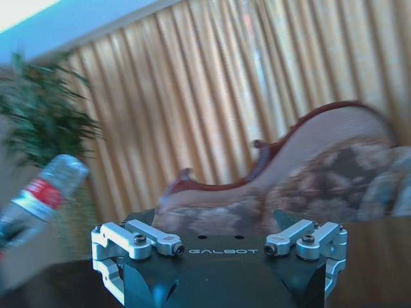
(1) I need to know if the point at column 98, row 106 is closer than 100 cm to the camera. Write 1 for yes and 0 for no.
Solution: 0
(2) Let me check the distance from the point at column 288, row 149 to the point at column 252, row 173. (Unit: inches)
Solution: 12 in
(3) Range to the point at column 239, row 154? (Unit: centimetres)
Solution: 232 cm
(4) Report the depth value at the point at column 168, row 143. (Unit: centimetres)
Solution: 251 cm
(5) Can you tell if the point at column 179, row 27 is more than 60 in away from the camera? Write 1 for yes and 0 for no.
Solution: 1
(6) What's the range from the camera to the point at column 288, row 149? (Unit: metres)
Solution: 1.68 m
